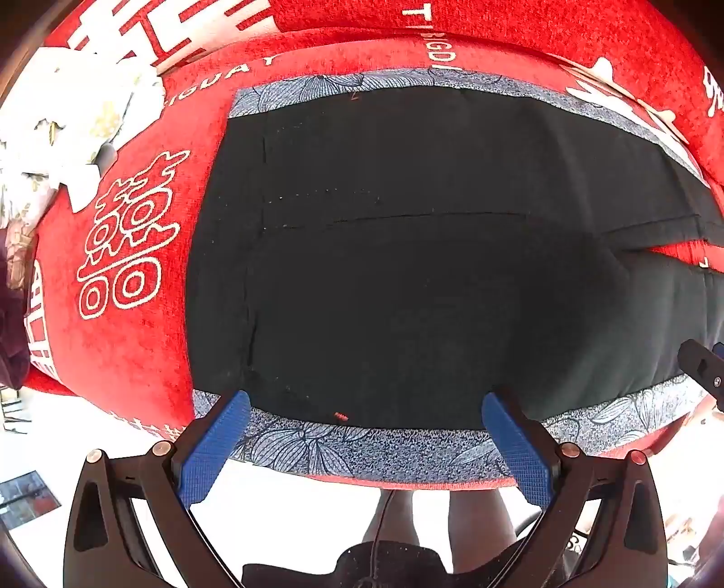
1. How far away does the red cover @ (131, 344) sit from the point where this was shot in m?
0.186m
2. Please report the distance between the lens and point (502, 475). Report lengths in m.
0.155m
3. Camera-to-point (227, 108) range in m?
0.195m
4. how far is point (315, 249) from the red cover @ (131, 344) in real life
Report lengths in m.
0.191m
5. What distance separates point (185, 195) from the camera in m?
0.189m
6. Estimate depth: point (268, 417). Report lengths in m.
0.171m
